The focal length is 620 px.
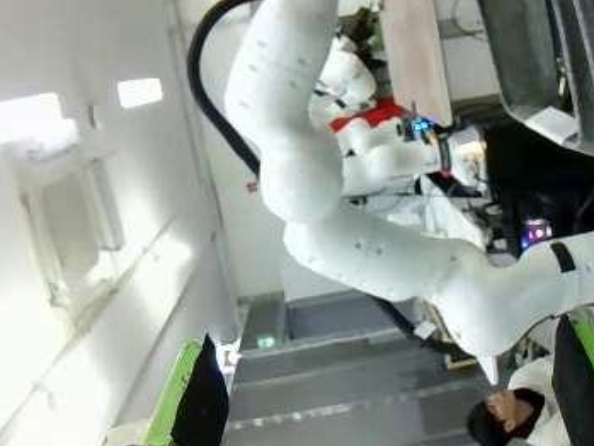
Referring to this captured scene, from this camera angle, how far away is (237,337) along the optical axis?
19.005 feet

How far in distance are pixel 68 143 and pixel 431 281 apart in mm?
2661

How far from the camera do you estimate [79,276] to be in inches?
115.27

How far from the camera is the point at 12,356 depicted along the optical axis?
2192mm

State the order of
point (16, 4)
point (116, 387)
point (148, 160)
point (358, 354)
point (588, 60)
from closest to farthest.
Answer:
point (588, 60) → point (16, 4) → point (116, 387) → point (148, 160) → point (358, 354)

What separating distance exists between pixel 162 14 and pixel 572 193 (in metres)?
4.302

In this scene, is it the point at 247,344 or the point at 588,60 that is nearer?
the point at 588,60

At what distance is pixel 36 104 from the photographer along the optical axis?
2.787 metres

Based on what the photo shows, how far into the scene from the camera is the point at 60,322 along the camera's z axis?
263.7cm

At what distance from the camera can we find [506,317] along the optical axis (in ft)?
2.821

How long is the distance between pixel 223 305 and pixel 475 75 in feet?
13.770

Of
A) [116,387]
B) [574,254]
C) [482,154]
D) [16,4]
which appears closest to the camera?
[574,254]

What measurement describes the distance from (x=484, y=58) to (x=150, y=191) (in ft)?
9.813

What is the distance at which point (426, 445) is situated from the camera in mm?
4194

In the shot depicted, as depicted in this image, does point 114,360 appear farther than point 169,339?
No

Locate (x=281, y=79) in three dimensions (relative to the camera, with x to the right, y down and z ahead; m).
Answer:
(-0.019, -0.164, 0.700)

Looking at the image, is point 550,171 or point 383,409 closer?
point 550,171

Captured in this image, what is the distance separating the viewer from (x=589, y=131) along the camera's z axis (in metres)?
0.661

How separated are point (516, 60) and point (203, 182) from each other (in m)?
5.185

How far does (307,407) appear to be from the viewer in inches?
188.23

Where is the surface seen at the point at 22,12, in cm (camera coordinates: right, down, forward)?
(-136.9, -100.7, 274.2)

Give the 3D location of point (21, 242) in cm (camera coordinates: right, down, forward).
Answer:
(-116.1, 8.9, 244.5)

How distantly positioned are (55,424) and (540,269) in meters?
2.146
